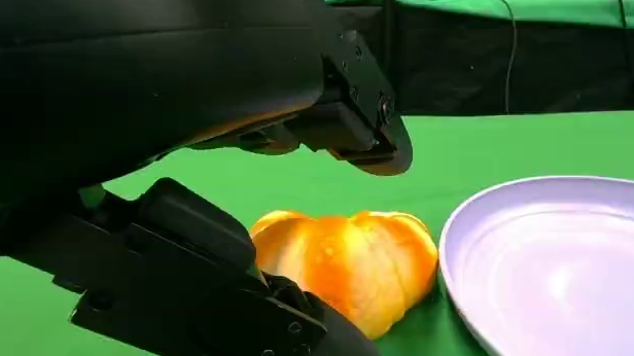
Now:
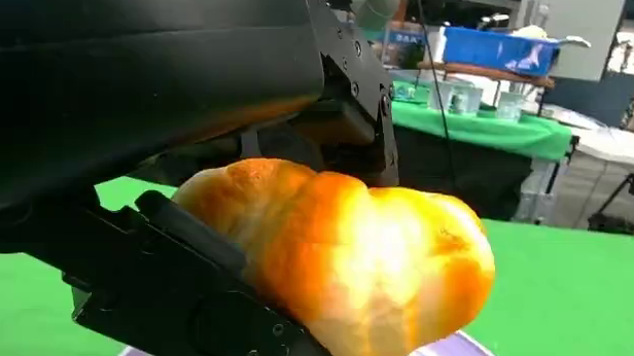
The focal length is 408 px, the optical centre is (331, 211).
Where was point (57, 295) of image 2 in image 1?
[330, 209]
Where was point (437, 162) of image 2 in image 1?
[610, 58]
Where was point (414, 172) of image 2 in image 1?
[579, 74]
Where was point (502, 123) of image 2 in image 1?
out of view
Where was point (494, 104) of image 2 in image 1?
out of view
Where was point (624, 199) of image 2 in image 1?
out of view
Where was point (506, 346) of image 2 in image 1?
out of view
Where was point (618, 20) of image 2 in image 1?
out of view
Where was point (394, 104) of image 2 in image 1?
out of view
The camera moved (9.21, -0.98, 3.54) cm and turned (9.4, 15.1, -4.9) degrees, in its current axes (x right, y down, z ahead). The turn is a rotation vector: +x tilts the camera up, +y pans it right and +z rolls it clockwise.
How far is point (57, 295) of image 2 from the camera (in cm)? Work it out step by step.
Match in image 1: (330, 209)
Lens distortion: small
With the camera's turn undone = (330, 209) rotated by (-9.4, -15.1, 4.9) degrees = (216, 273)
Shift in x = 216 - 57 = 159 px
Pixels from centre = 216 - 331 = -115 px
Depth = (focal length * move right - pixels from centre * move ahead) / shift = (408 * 9.21 - (-115) * 3.54) / 159 = (3757.68 - (-407.1)) / 159 = 4164.78 / 159 = 26.2 cm
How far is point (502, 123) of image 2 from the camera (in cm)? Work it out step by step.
Match in image 1: out of view, so can't triangulate
Estimated depth: about 80.4 cm
